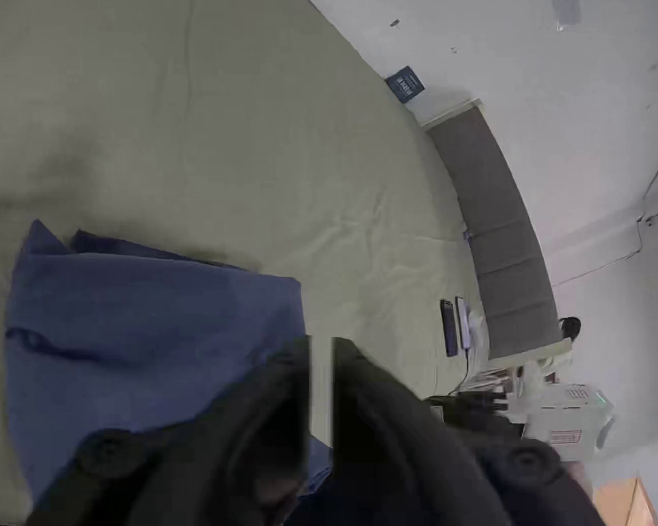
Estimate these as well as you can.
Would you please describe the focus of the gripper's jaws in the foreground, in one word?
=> Blurry
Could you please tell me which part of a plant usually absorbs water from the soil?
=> The roots
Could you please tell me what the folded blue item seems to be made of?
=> Fabric
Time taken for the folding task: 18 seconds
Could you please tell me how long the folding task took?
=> The folding task took 18 seconds.
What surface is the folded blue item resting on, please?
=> A bed with a pale sheet
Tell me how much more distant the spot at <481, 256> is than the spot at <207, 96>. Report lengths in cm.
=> 76.7
